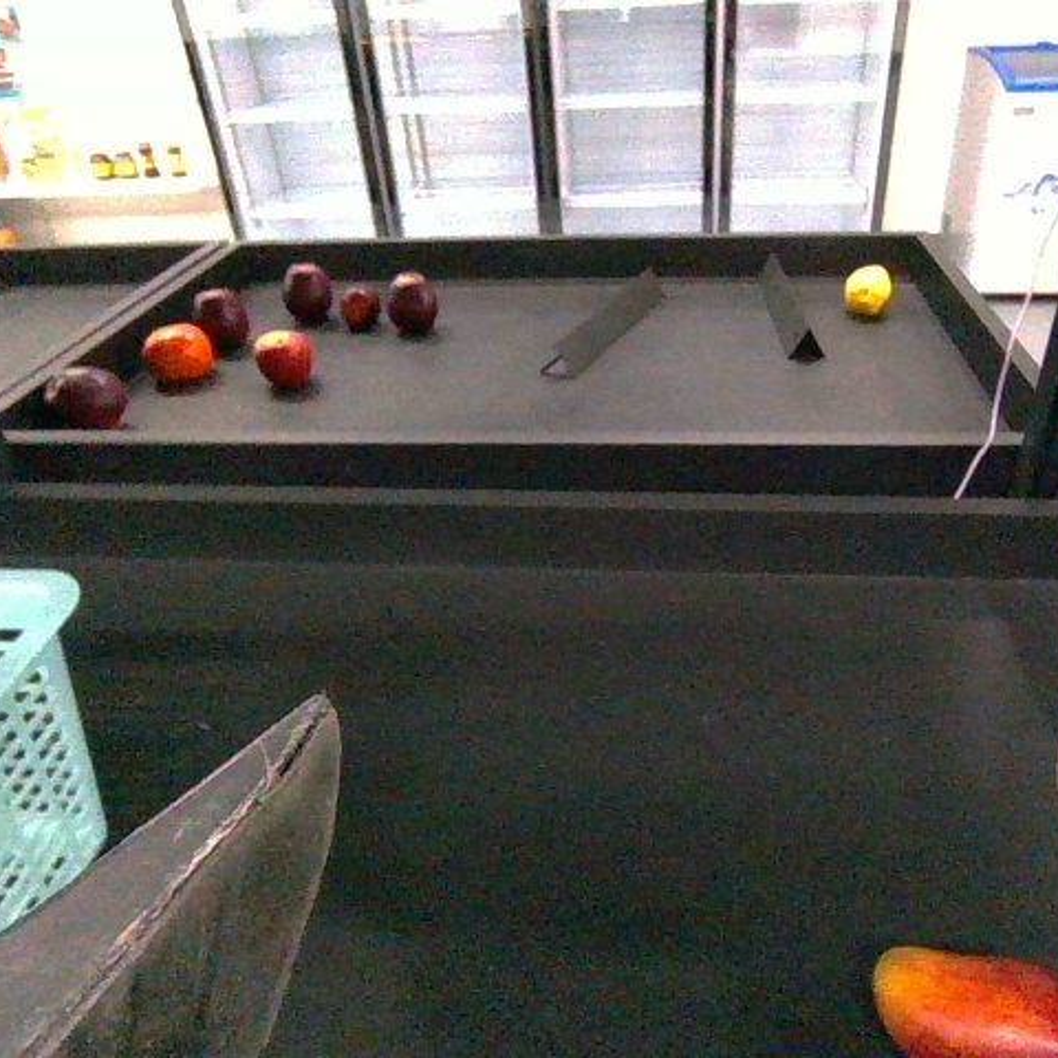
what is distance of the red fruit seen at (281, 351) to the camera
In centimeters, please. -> 116.6 cm, roughly.
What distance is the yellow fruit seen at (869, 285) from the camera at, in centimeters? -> It's roughly 133.8 cm from the lens.
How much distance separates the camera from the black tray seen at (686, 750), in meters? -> The depth is 0.628 m.
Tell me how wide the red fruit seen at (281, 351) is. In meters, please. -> Maybe 0.072 m.
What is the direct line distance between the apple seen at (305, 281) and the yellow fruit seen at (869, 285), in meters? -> Around 0.879 m, point to point.
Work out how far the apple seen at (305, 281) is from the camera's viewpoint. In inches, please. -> About 54.3 in from the camera.
